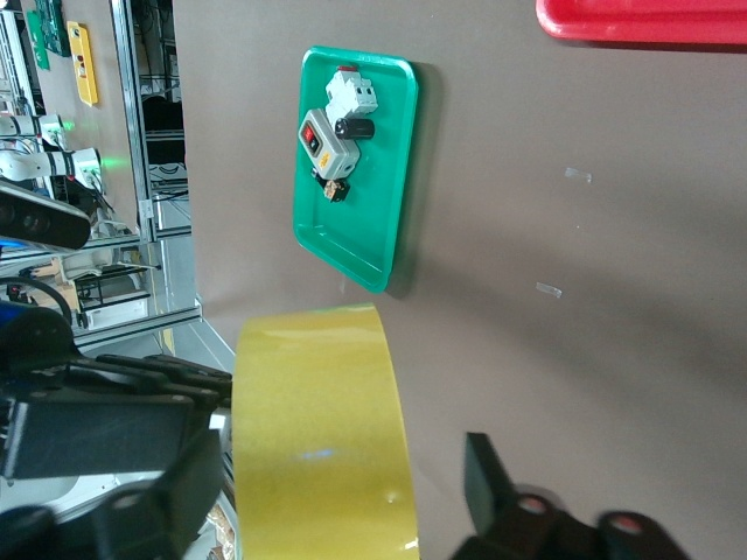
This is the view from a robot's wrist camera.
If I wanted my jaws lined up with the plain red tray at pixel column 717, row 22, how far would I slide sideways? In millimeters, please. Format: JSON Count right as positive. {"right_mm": 268}
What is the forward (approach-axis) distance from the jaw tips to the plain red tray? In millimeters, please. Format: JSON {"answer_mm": 198}
